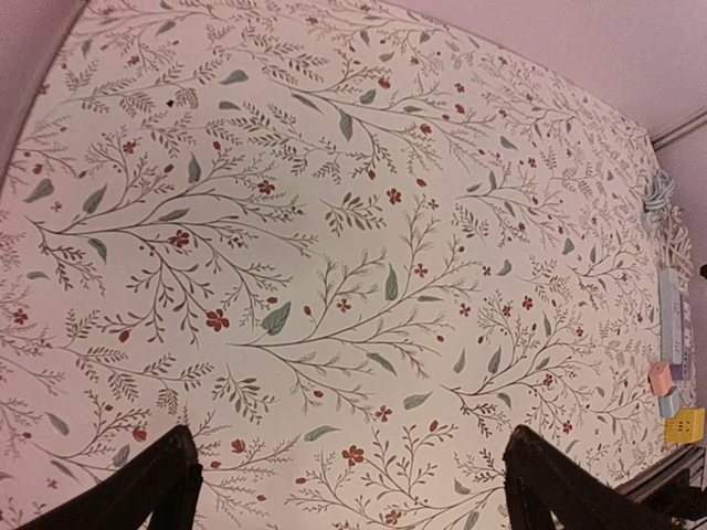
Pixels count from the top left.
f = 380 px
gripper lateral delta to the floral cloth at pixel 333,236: Left 1.7 cm.
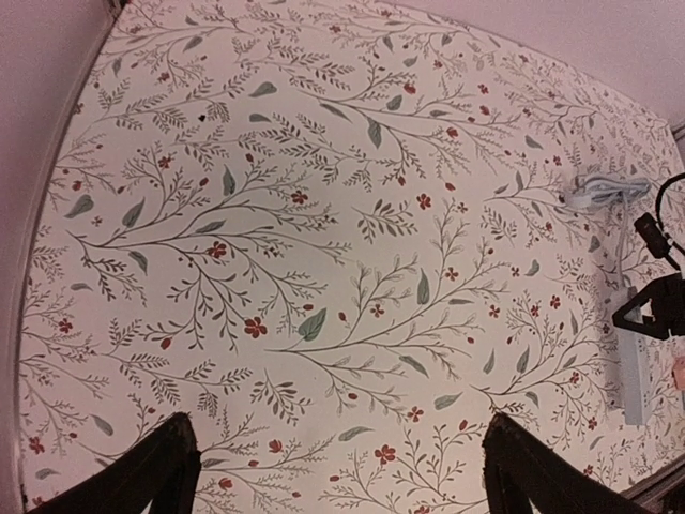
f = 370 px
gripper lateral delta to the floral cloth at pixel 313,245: Left 2.5 cm.
